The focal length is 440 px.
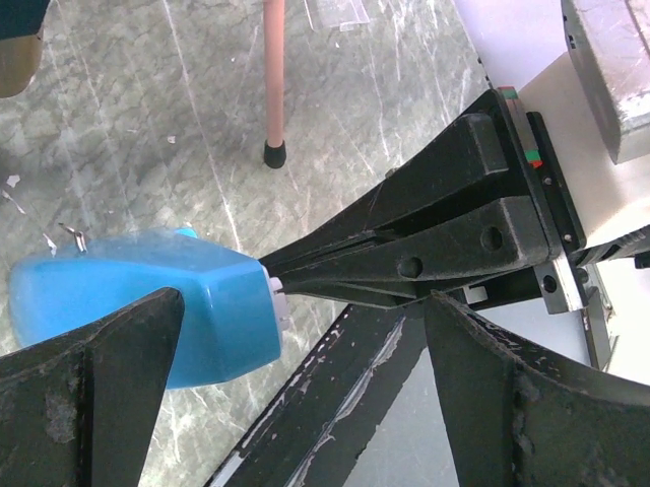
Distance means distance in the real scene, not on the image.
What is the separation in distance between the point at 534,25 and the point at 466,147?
0.61m

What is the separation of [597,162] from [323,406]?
1.130 ft

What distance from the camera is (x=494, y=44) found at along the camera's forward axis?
26.54 inches

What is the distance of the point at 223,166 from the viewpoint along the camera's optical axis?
37.1cm

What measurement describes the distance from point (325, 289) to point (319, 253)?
30 mm

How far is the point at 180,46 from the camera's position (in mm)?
354

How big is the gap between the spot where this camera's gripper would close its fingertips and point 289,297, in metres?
0.26

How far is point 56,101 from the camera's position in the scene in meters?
0.29

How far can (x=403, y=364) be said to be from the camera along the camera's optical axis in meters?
0.48

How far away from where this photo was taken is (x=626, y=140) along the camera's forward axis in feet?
0.34

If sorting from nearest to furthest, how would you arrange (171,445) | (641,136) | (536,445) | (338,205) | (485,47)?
1. (536,445)
2. (641,136)
3. (171,445)
4. (338,205)
5. (485,47)

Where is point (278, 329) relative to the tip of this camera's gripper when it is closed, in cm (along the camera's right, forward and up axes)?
(-0.9, 1.2, -1.3)

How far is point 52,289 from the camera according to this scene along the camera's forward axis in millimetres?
210

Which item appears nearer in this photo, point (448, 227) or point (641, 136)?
point (641, 136)

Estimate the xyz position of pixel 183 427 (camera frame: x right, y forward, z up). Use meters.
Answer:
(-0.108, 0.330, -0.141)

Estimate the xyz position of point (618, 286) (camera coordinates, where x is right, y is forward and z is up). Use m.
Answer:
(0.599, 0.896, -0.088)

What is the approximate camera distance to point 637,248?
0.20m

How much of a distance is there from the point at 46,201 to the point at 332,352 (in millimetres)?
274

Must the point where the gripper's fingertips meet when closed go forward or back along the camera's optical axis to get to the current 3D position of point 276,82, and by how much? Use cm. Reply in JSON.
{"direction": "forward", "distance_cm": 17.3}

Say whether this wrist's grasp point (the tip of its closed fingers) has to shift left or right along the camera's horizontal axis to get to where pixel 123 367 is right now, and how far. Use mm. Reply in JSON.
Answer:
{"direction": "left", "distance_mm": 40}

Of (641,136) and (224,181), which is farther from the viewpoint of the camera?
(224,181)

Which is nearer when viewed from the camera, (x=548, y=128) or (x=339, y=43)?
(x=548, y=128)

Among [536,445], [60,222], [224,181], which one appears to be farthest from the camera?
[224,181]

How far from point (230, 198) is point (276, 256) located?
19.8 cm

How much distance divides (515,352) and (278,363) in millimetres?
320

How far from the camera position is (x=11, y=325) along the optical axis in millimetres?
267

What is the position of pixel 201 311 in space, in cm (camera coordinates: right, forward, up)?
(-4.2, 14.7, -2.3)
